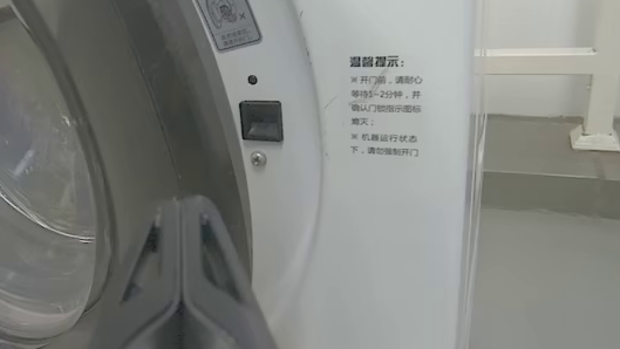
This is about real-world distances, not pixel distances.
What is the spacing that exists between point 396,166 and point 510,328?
2.257ft

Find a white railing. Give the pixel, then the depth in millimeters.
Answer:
(607,53), 1178 millimeters

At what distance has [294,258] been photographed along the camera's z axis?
337mm

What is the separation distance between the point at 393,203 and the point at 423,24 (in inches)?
3.38

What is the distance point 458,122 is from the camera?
272mm

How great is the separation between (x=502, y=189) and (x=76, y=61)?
1.080 metres

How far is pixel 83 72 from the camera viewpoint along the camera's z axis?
0.193 m

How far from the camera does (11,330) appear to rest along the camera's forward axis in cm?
42.4

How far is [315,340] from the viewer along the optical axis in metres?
0.346

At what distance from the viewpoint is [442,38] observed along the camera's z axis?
0.258 metres

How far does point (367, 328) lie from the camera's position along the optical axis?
33.2 cm

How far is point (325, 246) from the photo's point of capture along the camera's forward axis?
0.316m

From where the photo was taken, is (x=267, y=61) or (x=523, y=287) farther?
(x=523, y=287)

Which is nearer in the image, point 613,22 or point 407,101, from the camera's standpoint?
point 407,101

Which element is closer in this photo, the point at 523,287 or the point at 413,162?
the point at 413,162

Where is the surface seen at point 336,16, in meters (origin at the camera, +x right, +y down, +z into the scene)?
(0.010, -0.069, 0.262)

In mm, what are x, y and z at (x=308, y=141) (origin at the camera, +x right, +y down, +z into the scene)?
(-2, -18, 306)

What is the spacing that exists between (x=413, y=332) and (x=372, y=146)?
4.20 inches
